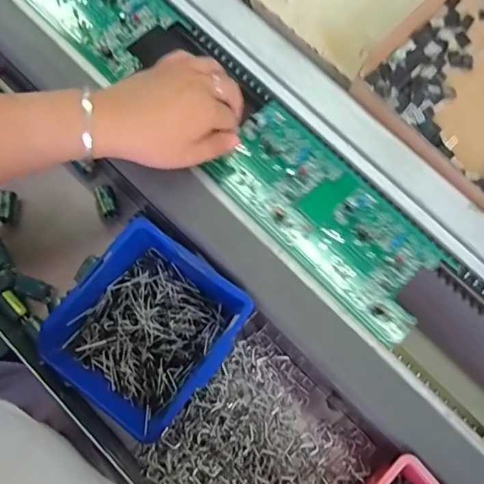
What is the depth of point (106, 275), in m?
0.343
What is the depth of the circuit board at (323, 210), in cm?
39.5
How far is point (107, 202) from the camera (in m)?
0.411
